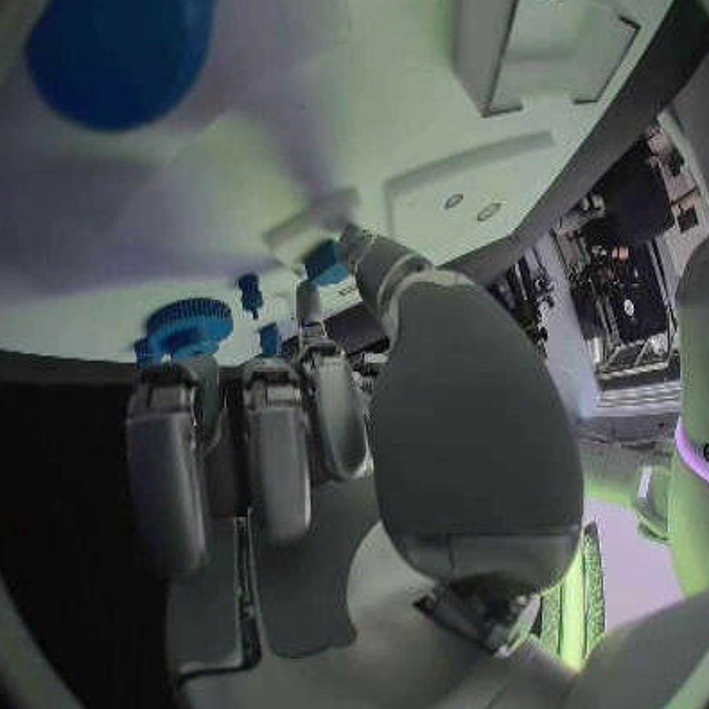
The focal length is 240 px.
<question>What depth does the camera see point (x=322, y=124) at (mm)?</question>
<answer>69 mm</answer>
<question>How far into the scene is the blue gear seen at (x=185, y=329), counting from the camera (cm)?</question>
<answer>13 cm</answer>
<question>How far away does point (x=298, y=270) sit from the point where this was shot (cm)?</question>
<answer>15 cm</answer>
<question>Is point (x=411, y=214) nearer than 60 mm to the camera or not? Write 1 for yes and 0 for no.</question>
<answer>0</answer>
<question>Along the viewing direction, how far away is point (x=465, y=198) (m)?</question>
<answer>0.13 m</answer>
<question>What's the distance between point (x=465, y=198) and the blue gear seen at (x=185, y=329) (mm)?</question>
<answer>191 mm</answer>
